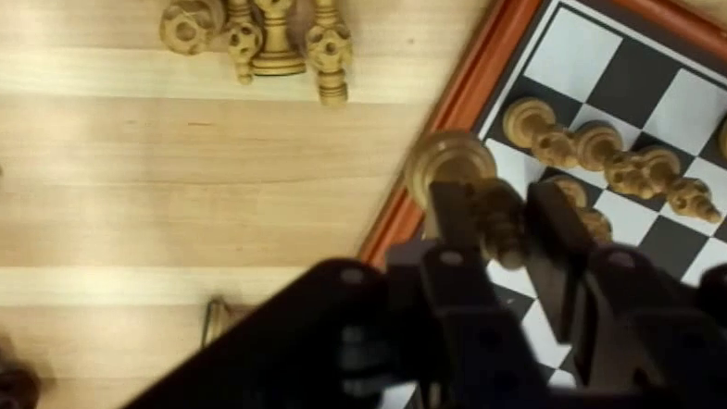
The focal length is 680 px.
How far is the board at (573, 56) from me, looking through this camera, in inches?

Maybe 14.1 in.

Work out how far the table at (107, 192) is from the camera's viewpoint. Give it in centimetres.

It's about 39.0 cm away.

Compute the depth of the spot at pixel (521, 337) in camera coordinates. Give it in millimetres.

Close to 98 mm.

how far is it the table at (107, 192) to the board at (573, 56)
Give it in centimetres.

I get 27.0 cm.

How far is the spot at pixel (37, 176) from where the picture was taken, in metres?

It's roughly 0.383 m from the lens.

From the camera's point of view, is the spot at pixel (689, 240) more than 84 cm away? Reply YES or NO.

NO

